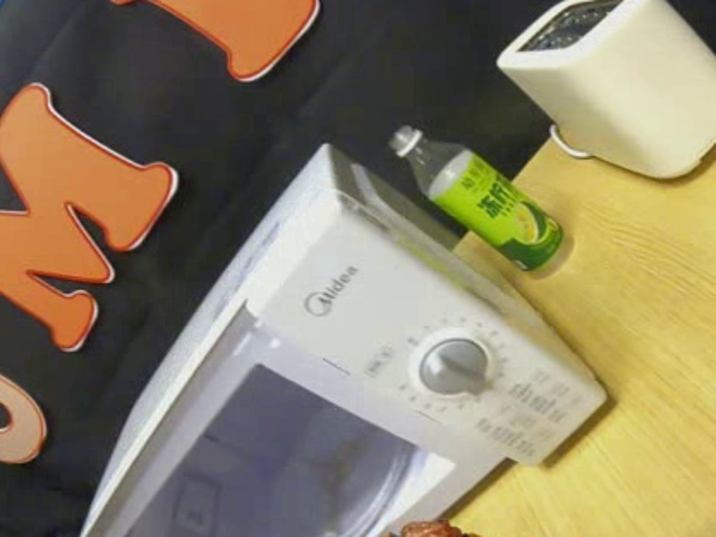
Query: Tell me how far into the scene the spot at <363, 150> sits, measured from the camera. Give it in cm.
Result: 74.9 centimeters.
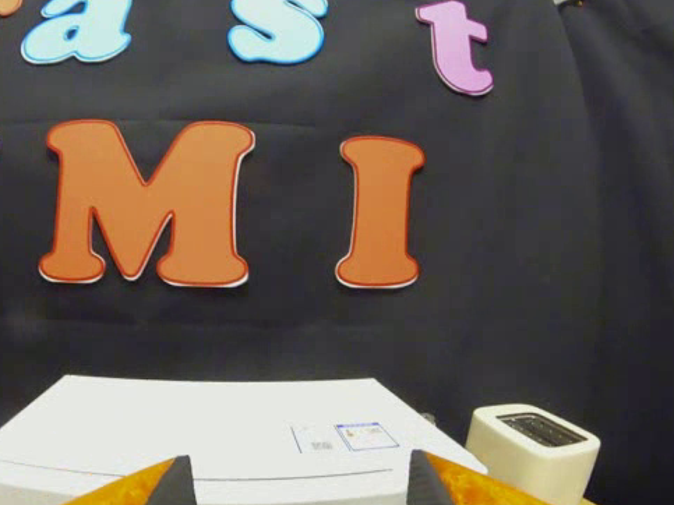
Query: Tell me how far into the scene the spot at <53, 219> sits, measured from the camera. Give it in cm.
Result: 63.5 centimeters.
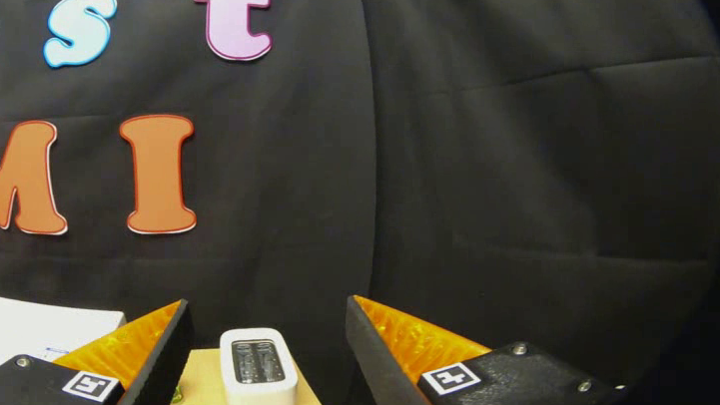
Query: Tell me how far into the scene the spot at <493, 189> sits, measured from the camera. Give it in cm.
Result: 66.2 centimeters.
